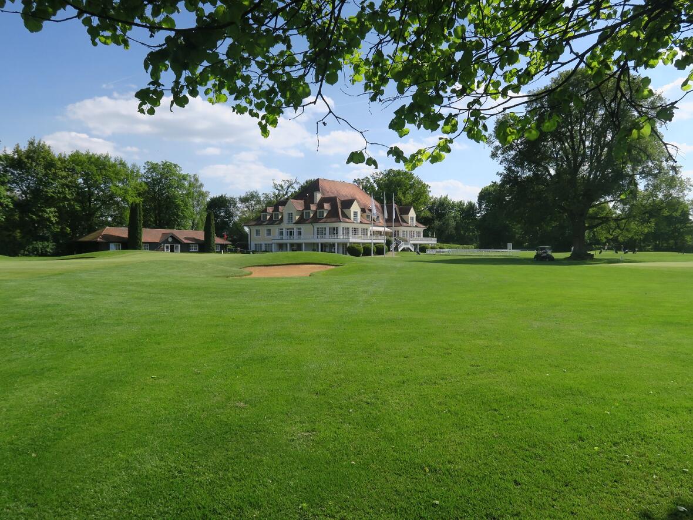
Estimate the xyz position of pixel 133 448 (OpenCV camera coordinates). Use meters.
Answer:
(-2.06, 1.82, 4.00)

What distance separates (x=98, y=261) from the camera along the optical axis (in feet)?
104

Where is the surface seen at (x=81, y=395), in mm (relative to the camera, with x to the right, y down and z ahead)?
(-3334, 1709, 5207)

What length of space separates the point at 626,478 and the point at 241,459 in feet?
11.1

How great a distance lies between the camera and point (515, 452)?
12.9 ft

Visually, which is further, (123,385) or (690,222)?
(690,222)

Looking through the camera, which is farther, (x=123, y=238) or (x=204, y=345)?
(x=123, y=238)

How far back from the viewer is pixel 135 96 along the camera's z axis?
4160 mm

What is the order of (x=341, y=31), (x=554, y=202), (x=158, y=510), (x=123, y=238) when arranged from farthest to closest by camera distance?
(x=123, y=238)
(x=554, y=202)
(x=341, y=31)
(x=158, y=510)

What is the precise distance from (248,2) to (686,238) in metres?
97.4

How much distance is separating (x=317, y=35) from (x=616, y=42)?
410 centimetres

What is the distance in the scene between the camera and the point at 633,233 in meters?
48.6

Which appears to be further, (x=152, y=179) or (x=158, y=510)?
(x=152, y=179)

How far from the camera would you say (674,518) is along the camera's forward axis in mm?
3098

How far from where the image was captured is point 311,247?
7194 cm

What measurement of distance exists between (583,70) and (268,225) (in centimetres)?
7089

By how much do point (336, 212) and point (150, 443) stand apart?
211 feet

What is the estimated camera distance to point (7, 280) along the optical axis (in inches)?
649

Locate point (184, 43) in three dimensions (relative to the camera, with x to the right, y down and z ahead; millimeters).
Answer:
(-1427, -1904, 3631)

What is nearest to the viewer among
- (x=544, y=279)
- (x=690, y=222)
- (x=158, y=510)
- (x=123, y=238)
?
(x=158, y=510)

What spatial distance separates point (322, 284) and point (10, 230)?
57.9 m

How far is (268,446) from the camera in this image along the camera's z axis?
4.04 metres

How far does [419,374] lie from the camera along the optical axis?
236 inches
